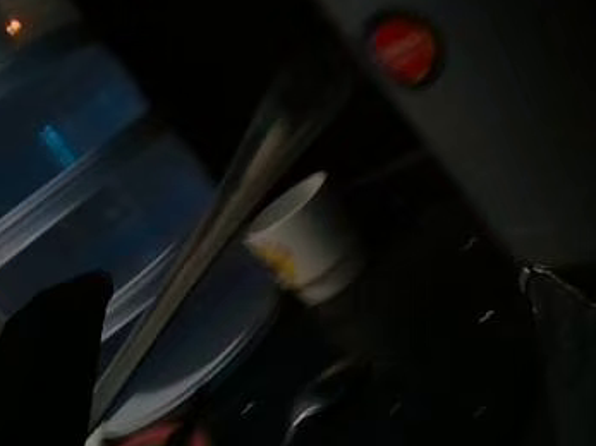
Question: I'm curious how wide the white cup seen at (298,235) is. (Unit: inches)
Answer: 2.9 in

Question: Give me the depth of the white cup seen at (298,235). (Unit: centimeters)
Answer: 56.6 cm

